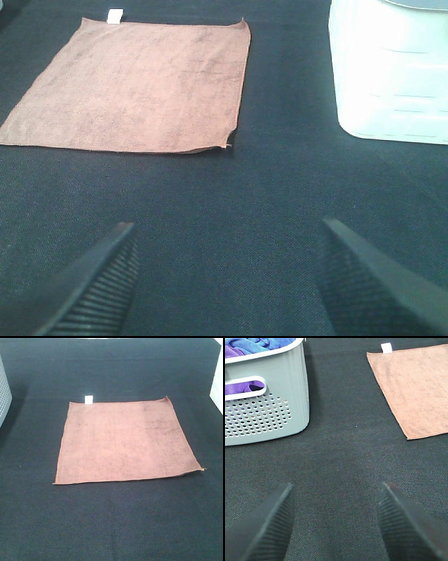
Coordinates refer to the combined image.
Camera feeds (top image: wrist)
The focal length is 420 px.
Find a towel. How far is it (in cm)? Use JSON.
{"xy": [139, 83], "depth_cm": 51.9}
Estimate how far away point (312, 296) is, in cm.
33.9
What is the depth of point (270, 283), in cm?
34.7
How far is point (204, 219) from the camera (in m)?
0.388
